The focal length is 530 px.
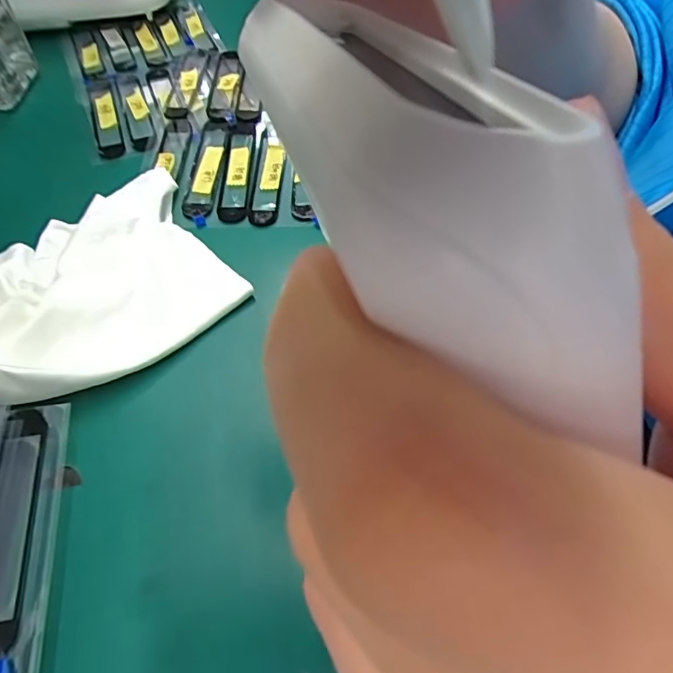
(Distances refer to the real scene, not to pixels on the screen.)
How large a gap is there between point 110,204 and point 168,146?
0.055 meters

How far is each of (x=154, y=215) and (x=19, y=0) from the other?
21.8 centimetres

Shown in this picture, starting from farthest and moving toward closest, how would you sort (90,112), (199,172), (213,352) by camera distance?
1. (90,112)
2. (199,172)
3. (213,352)

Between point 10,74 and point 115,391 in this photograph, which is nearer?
point 115,391

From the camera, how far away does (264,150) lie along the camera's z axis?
306 millimetres

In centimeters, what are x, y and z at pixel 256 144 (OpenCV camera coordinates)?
(-4.6, -11.1, 30.8)

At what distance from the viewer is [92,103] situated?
0.325 meters

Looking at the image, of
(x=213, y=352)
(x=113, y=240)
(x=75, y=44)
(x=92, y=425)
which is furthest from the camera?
(x=75, y=44)

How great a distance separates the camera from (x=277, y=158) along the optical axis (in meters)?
0.298

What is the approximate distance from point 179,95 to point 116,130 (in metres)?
0.045

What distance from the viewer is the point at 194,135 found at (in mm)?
311

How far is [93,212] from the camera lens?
0.269 meters

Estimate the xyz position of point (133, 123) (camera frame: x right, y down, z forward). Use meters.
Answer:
(-0.120, -0.126, 0.315)

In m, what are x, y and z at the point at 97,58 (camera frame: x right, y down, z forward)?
(-0.159, -0.184, 0.353)

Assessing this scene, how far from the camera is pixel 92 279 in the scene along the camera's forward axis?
23.8cm

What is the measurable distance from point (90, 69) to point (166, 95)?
0.066m

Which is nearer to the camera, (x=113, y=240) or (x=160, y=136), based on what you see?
(x=113, y=240)

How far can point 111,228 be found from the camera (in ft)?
0.860

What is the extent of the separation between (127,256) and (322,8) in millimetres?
177

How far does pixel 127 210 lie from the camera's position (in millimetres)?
270

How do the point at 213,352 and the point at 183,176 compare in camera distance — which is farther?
the point at 183,176

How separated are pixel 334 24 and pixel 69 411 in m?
0.165

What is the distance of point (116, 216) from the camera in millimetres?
268
